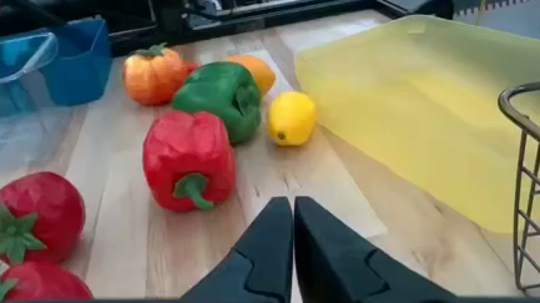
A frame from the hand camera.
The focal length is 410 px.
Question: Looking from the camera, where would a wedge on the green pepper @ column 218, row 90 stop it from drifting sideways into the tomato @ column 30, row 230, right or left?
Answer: left

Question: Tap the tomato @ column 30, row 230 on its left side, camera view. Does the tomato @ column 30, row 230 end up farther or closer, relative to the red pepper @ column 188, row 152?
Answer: closer

